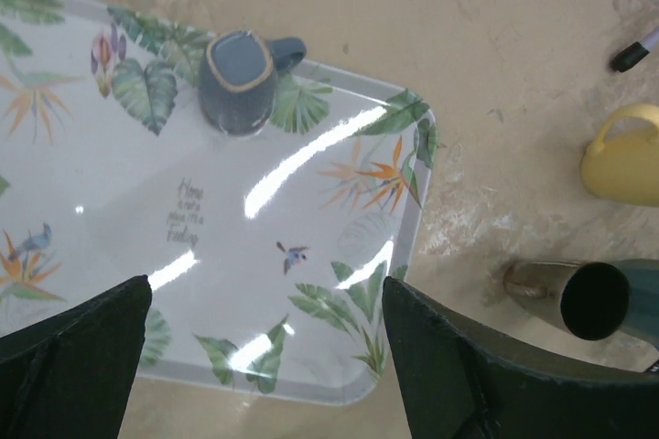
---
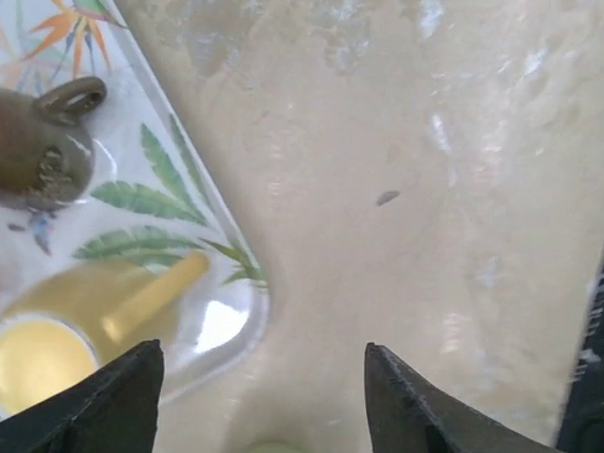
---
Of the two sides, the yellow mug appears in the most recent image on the left.
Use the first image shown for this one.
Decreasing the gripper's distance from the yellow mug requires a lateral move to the right.
